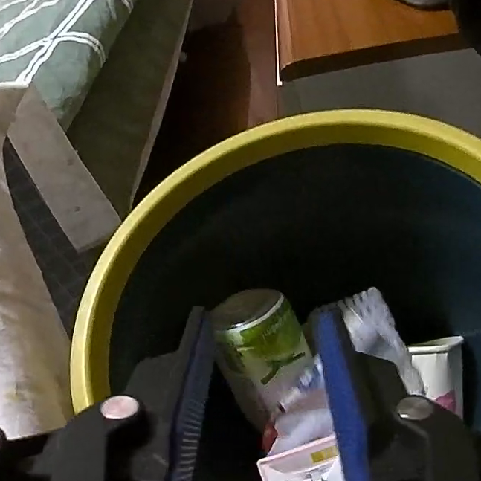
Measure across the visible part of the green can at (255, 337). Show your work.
Actual size ≈ 7.3 cm
Edge pixels: (233, 294), (284, 395)
Apparent size = √((284 - 233)² + (395 - 294)²) = 113 px
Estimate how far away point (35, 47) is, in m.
0.878
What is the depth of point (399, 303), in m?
0.296
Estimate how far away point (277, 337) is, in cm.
27.4
